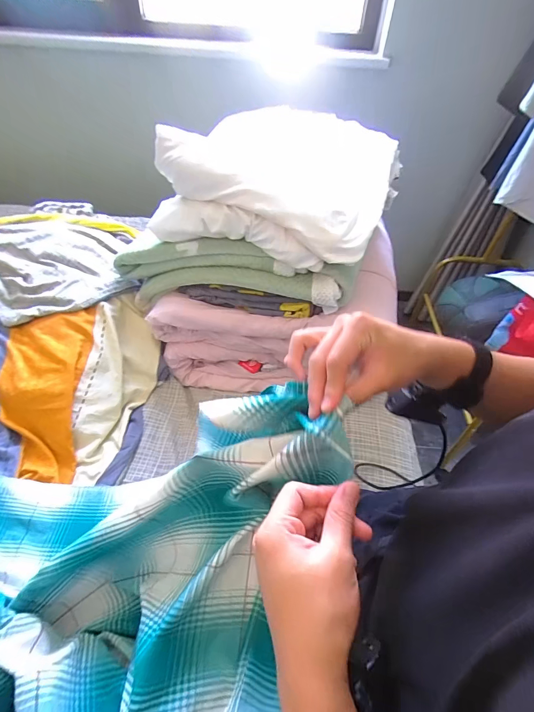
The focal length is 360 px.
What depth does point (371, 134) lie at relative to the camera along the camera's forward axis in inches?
30.19

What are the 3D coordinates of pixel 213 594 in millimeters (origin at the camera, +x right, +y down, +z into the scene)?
(-59, 260, 387)

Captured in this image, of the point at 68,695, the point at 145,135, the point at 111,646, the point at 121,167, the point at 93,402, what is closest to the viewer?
the point at 68,695

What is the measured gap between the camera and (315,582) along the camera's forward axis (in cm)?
22.8

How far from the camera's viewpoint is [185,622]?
36.9cm

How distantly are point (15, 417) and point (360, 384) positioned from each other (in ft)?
2.324

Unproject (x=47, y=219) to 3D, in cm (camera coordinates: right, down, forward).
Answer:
(-52.7, -32.8, 85.6)

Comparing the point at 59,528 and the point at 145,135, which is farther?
the point at 145,135

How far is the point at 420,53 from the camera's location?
0.877 m

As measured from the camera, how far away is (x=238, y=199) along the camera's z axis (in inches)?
24.24

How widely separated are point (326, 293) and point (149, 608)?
0.536 metres

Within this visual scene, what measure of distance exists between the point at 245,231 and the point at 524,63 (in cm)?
77.8

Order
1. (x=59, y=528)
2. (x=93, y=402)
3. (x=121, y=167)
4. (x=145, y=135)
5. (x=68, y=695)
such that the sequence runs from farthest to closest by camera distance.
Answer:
1. (x=121, y=167)
2. (x=145, y=135)
3. (x=93, y=402)
4. (x=59, y=528)
5. (x=68, y=695)

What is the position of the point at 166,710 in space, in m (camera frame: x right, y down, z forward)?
(-0.094, 0.333, 0.334)

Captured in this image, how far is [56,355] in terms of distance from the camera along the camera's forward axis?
735mm

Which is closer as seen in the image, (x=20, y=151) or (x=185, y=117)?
(x=185, y=117)

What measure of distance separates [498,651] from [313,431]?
16.7 centimetres

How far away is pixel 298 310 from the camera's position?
2.331 feet

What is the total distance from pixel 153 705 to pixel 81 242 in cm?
85.0

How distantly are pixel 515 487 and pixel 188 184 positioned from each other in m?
0.672

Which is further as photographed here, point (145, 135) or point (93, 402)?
point (145, 135)

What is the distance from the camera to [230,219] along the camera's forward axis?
24.80 inches

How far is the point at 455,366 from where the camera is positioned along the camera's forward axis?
0.340 metres
